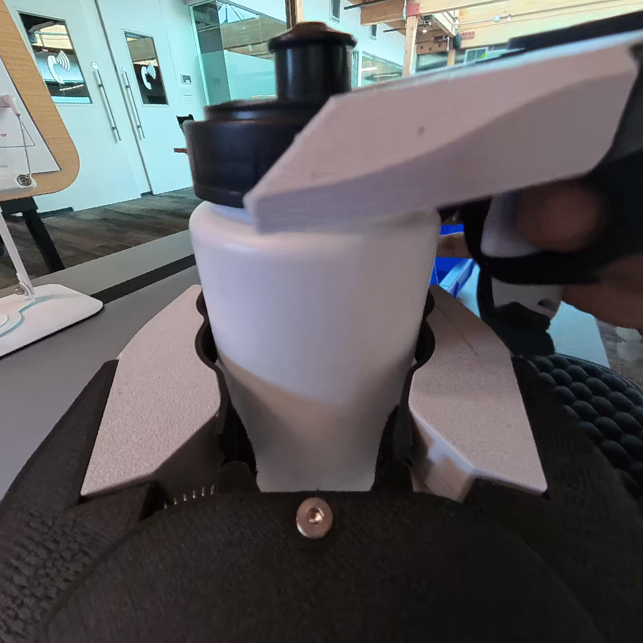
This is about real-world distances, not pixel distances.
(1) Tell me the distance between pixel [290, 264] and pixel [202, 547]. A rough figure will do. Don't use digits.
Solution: two inches
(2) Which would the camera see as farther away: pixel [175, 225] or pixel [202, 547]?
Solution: pixel [175, 225]
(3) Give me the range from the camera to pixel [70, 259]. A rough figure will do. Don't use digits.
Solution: ninety-six inches
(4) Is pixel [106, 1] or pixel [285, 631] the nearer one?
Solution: pixel [285, 631]
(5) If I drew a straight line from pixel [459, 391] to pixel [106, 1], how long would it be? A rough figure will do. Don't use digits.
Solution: two hundred twenty-eight inches
